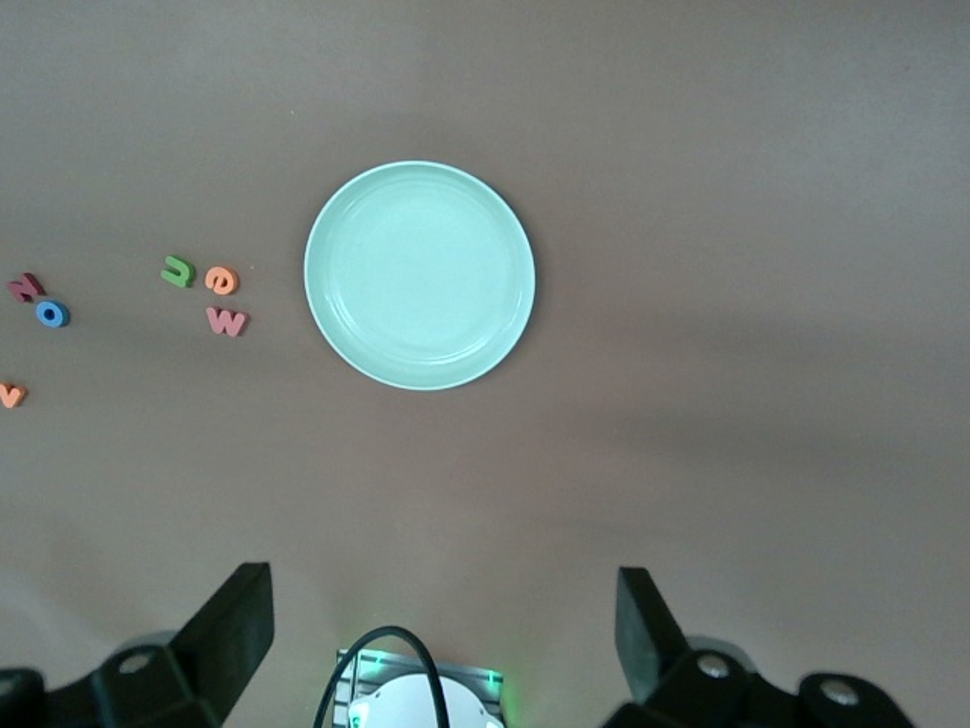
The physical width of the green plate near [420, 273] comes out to 20 centimeters.
